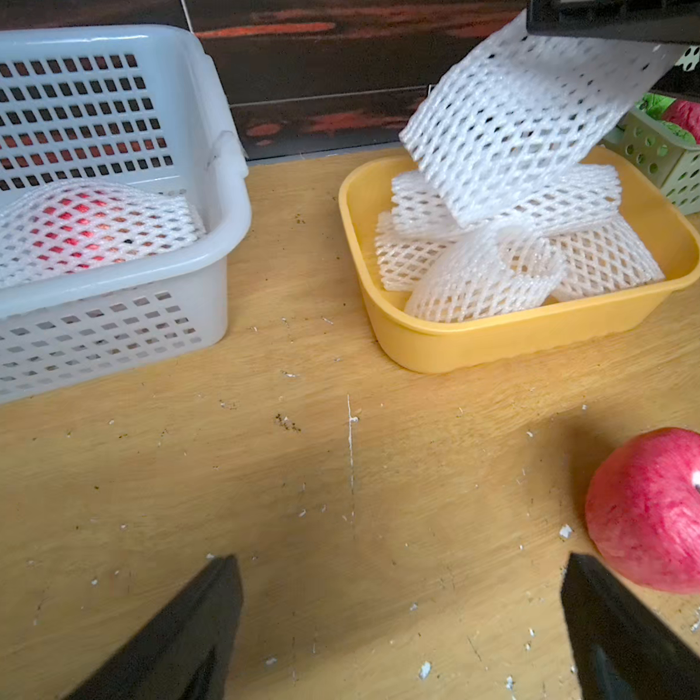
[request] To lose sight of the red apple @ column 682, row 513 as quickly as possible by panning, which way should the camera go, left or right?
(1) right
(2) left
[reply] 2
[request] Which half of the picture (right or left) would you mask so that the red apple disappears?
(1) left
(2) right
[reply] 2
